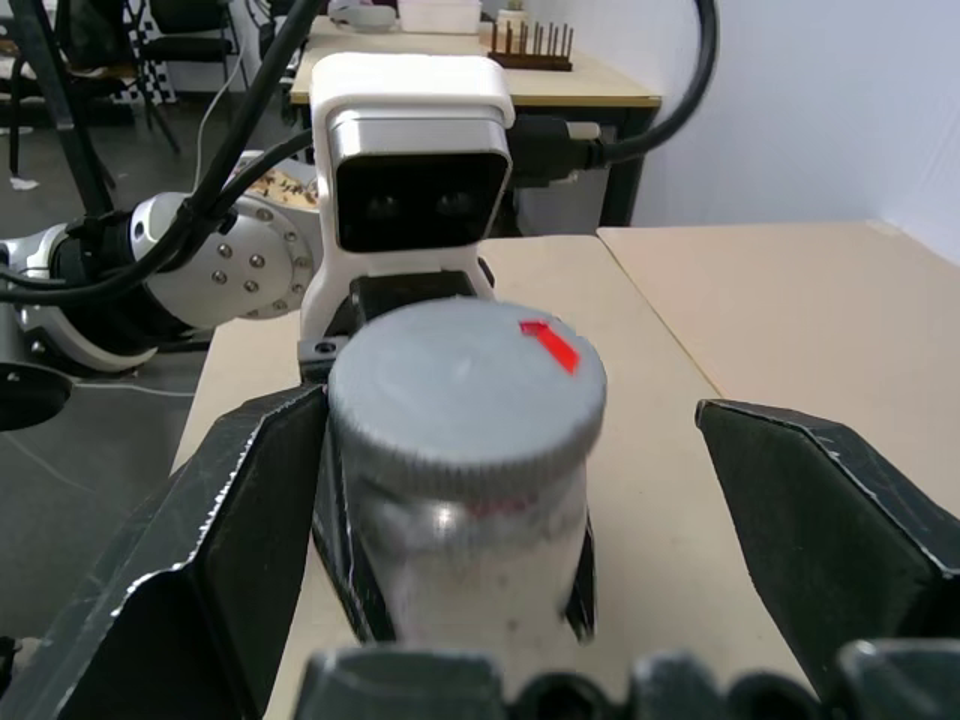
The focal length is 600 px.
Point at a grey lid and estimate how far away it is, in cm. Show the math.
Pixel: (455, 405)
Opposite edges: (330, 399), (605, 399)
Apparent size = 605 - 330 = 275 px
Actual size ≈ 4.3 cm
Distance from the camera = focal length · actual size / apparent size = 600 · 4.3 / 275 = 9.4 cm
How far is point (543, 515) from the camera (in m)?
0.090
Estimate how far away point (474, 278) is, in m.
0.172
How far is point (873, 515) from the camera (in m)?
0.063
